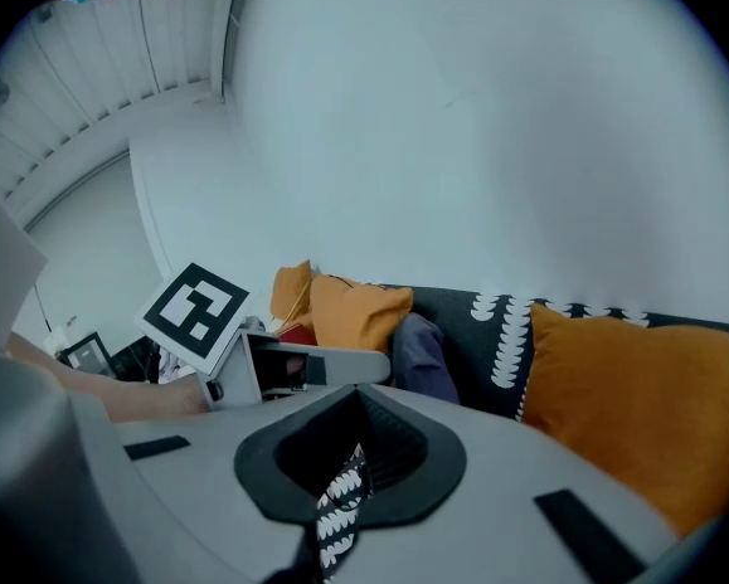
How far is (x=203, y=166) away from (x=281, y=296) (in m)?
1.34

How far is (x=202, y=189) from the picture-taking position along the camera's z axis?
1140 mm

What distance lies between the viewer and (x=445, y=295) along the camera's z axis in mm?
417

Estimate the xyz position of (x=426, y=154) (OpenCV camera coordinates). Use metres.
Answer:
(0.126, -0.278, 0.326)

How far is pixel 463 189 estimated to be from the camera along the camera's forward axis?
1.007 feet

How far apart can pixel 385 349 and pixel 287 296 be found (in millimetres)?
879

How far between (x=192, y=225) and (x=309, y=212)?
46.13 inches

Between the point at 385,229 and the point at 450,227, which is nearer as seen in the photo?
the point at 450,227

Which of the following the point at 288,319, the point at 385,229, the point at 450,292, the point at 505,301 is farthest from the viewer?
the point at 288,319

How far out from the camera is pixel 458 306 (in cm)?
37.7

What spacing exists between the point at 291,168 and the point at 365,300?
0.78 metres

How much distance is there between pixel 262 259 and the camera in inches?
56.79

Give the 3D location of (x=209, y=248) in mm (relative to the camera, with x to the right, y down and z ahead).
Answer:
(-1234, -349, 1240)

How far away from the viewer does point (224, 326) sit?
9.7 centimetres

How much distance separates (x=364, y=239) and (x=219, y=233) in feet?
4.48

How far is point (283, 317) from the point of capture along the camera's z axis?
3.642 feet

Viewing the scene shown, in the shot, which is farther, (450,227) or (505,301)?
(450,227)

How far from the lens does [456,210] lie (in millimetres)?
339

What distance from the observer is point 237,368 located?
0.09m

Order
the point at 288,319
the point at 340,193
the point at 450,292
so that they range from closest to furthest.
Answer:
1. the point at 450,292
2. the point at 340,193
3. the point at 288,319

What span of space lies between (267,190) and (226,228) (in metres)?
0.49

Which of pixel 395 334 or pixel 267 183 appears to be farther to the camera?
pixel 267 183

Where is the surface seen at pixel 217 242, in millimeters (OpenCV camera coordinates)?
(-1176, -400, 1261)
